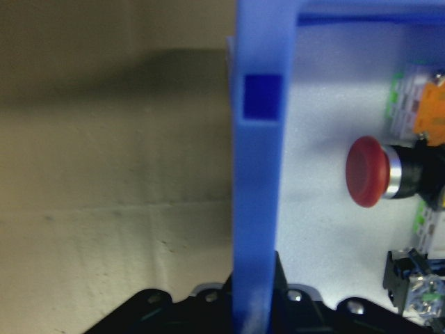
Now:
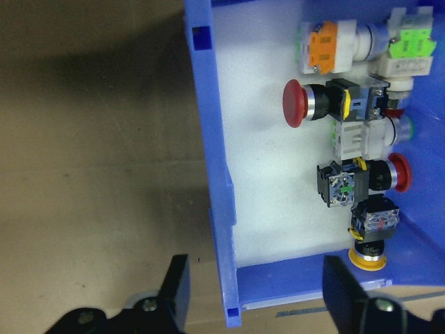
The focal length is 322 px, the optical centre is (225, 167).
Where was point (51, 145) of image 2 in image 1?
[27, 184]
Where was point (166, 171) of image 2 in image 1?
[160, 214]
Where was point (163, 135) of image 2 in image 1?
[158, 175]
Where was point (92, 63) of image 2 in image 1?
[78, 94]
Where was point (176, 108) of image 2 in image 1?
[174, 145]
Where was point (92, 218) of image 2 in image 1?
[72, 264]
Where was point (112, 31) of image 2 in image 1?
[104, 58]
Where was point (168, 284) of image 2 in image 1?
on the gripper
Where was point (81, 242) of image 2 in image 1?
[59, 290]
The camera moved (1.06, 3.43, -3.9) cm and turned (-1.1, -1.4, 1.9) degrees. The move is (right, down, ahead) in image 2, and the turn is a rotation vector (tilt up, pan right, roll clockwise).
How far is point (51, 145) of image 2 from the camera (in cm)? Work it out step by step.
Same point in image 1: (27, 184)
Lens distortion: small
Corrected for the turn = (27, 184) rotated by (1.1, 1.4, -1.9) degrees = (38, 184)
Shift in y = 184 - 145 = 39 px
Pixels from centre = 184 - 167 = 17 px
Depth = (focal length · move down - pixels from centre · move ahead) / shift = (322 · 3.43 - 17 · (-3.9)) / 39 = (1104.46 - (-66.3)) / 39 = 1170.76 / 39 = 30.0 cm
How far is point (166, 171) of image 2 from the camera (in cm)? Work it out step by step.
Same point in image 1: (160, 214)
Lens distortion: small
Corrected for the turn = (160, 214) rotated by (1.1, 1.4, -1.9) degrees = (170, 209)
Shift in y = 209 - 171 = 38 px
Pixels from centre = 209 - 167 = 42 px
Depth = (focal length · move down - pixels from centre · move ahead) / shift = (322 · 3.43 - 42 · (-3.9)) / 38 = (1104.46 - (-163.8)) / 38 = 1268.26 / 38 = 33.4 cm
